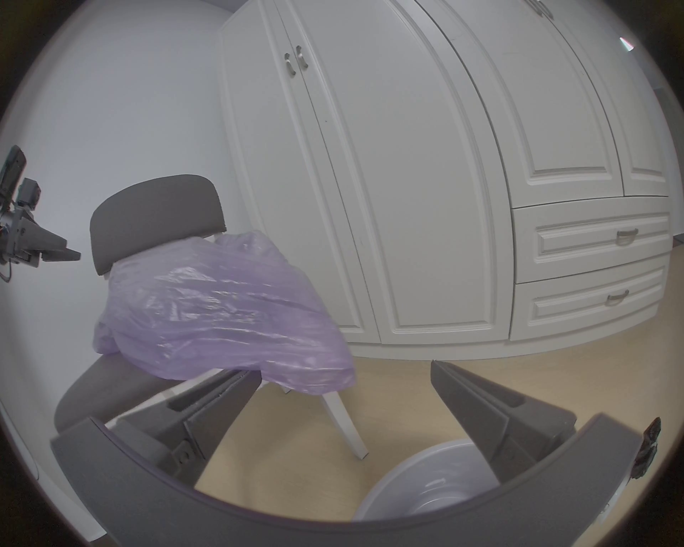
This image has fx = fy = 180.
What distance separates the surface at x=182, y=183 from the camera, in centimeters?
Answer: I'd estimate 38.2cm.
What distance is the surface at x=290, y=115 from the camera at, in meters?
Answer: Somewhere near 0.440m.
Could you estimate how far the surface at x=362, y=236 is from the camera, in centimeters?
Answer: About 49.7cm from the camera.
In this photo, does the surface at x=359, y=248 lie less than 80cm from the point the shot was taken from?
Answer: Yes.
